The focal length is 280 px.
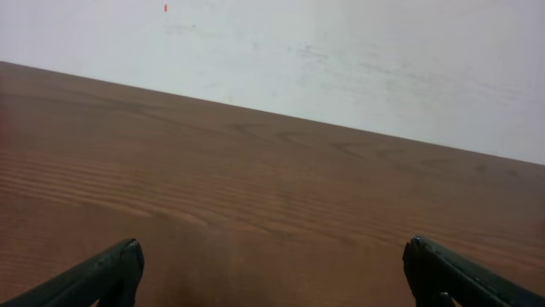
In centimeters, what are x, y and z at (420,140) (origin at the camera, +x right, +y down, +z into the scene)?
(34.6, -3.3, 65.4)

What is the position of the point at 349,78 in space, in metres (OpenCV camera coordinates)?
(0.155, -0.156, 0.574)

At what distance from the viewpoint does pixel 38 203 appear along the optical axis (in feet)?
0.957

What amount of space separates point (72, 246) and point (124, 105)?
0.313 metres

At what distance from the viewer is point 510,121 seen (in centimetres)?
63.3

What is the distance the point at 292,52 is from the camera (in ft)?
1.786

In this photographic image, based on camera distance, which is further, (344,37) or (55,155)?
(344,37)

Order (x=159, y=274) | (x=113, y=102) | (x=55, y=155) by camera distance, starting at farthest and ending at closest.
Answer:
1. (x=113, y=102)
2. (x=55, y=155)
3. (x=159, y=274)

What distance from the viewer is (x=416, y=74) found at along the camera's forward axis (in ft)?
1.873

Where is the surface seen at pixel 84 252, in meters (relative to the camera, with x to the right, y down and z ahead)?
(-0.179, 0.093, 0.258)

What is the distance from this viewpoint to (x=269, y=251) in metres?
0.301

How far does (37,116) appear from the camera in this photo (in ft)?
1.375

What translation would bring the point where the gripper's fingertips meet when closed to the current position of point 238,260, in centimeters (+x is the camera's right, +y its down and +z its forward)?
(-3.6, 7.6, 19.0)

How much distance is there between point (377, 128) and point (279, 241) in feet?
1.394

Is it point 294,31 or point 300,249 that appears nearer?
point 300,249

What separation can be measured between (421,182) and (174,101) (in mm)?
496

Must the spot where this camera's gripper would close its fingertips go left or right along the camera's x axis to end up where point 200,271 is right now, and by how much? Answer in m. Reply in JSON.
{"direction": "left", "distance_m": 0.071}

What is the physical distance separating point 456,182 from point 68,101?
72.3 cm

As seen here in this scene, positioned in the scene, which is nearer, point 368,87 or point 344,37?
point 344,37

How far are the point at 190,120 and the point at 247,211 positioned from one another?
0.241 meters

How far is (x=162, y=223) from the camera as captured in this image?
1.001ft

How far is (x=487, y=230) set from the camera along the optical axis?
0.417 metres

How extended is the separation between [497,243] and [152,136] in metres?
0.544

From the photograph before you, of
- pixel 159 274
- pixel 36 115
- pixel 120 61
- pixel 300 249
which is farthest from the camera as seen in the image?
pixel 120 61

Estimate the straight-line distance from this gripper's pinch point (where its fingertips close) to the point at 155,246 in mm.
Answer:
227

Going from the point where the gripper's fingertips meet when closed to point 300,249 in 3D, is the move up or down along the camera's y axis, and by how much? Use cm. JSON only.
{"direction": "down", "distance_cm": 7.4}

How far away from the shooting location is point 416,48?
21.40 inches
